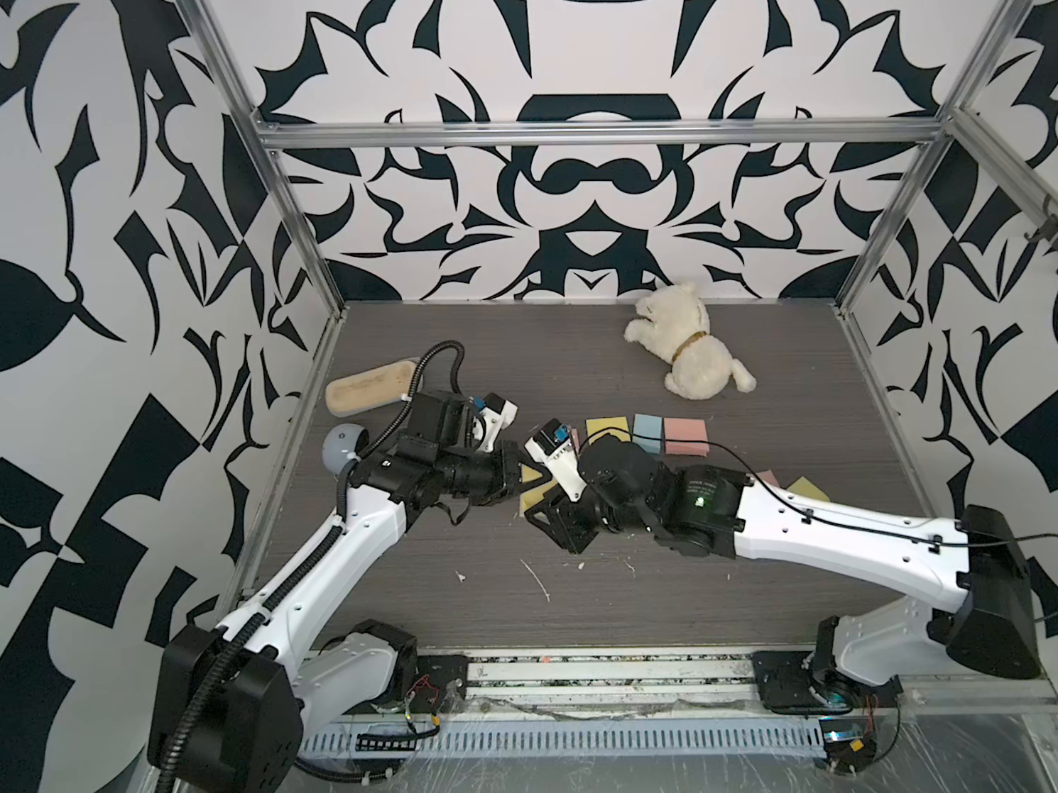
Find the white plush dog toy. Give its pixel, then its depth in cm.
(673, 323), 105.4 cm
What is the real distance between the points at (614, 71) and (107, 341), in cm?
81.1
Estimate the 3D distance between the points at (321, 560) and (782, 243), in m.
1.024
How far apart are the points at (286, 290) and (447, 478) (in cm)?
64.6
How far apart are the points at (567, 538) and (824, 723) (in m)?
0.467
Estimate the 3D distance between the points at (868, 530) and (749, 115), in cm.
74.4
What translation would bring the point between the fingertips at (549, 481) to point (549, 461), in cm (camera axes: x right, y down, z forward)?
0.6, -5.4, -13.3
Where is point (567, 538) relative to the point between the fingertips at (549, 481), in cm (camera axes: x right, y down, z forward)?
2.7, 2.9, -15.5
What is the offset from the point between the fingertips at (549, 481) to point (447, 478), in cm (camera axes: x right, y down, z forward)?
-12.0, -2.8, -10.6
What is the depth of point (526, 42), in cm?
83.9
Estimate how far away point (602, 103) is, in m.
0.917
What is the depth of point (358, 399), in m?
1.012
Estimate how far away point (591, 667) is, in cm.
77.4
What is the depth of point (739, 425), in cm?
101.6
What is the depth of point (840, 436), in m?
1.014
